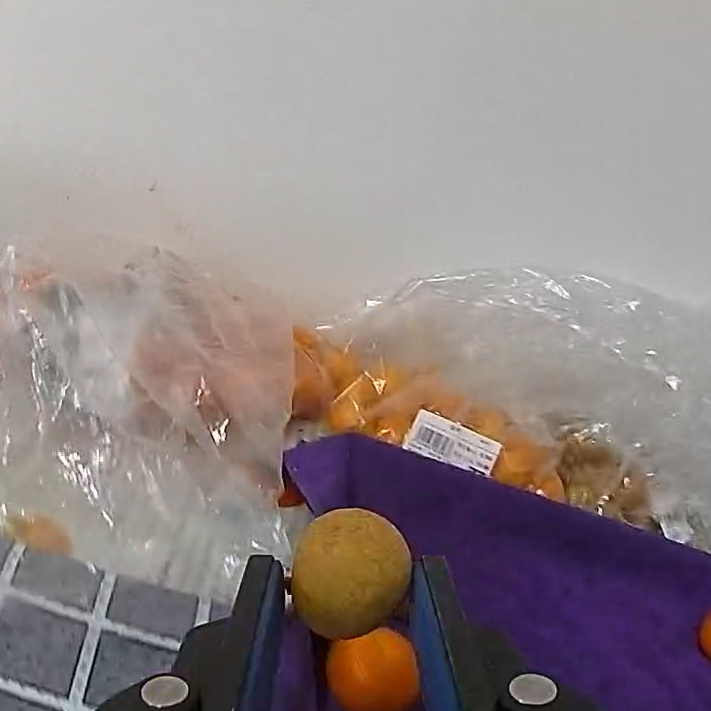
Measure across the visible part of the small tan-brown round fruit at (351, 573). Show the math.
Physical span ~ 2.5 cm
Edge pixels: (351, 508), (351, 637)
Apparent span = 637 - 508 = 129 px
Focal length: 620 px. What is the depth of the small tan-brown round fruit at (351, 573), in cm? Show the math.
Depth = focal length * physical span / apparent span = 620 * 2.5 / 129 = 12.0 cm
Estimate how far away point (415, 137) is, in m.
0.384
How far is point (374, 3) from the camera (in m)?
0.336
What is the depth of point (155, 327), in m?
0.303
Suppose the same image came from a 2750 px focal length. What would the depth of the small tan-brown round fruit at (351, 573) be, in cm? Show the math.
Depth = focal length * physical span / apparent span = 2750 * 2.5 / 129 = 53.3 cm
